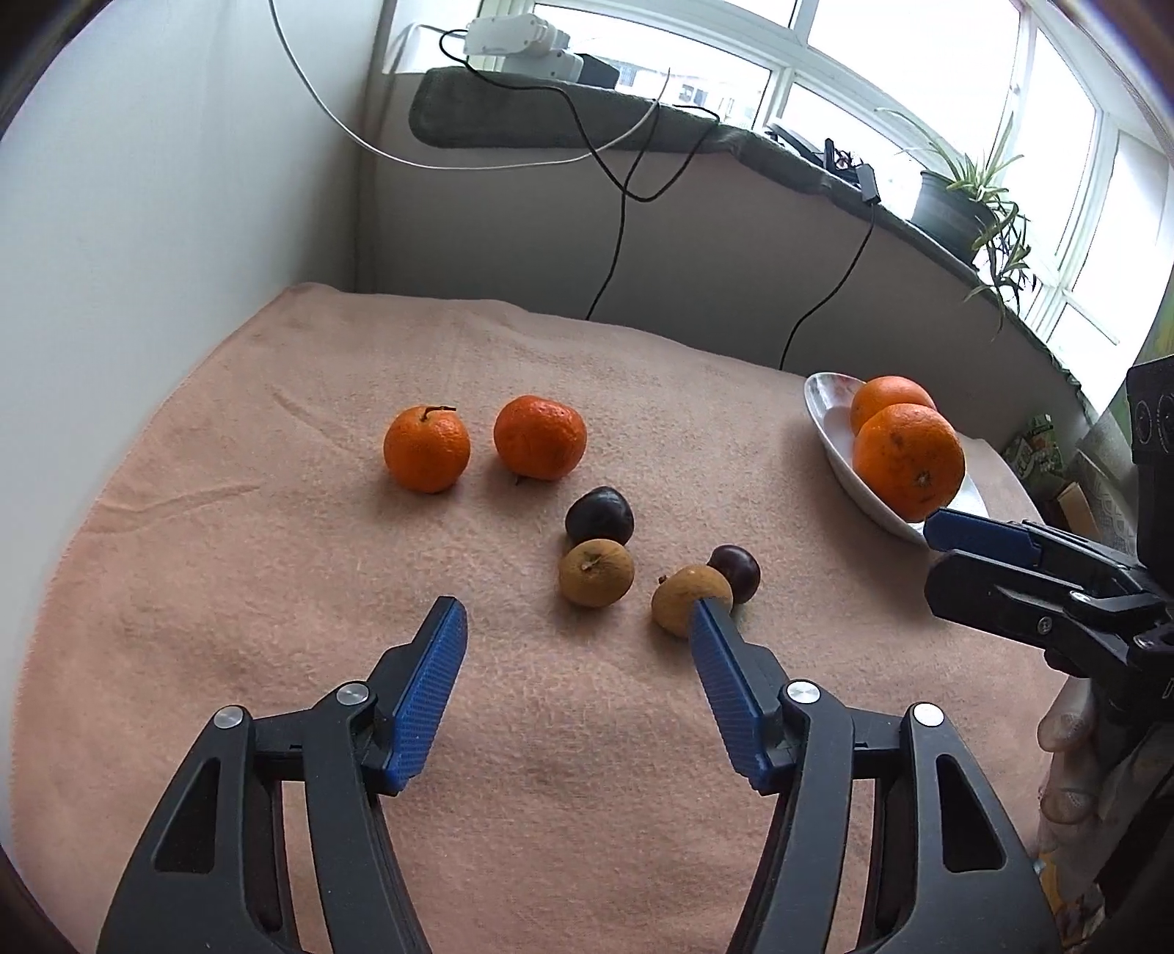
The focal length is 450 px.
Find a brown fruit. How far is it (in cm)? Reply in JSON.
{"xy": [674, 601], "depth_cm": 15.3}
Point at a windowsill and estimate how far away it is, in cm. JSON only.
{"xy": [458, 111], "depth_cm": 29.4}
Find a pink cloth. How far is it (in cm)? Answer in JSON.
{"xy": [250, 561], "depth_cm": 13.6}
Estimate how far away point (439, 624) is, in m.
0.098
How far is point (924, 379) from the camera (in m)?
0.520
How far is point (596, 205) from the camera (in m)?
0.369
